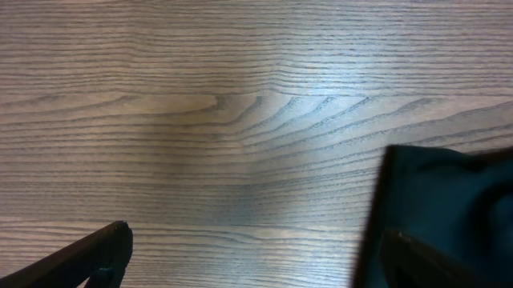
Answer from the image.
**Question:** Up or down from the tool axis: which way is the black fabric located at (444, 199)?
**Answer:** down

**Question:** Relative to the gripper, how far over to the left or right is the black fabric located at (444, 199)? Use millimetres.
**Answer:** right 167 mm

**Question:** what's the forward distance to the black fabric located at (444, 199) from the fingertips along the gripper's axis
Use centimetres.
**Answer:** 11.4 cm

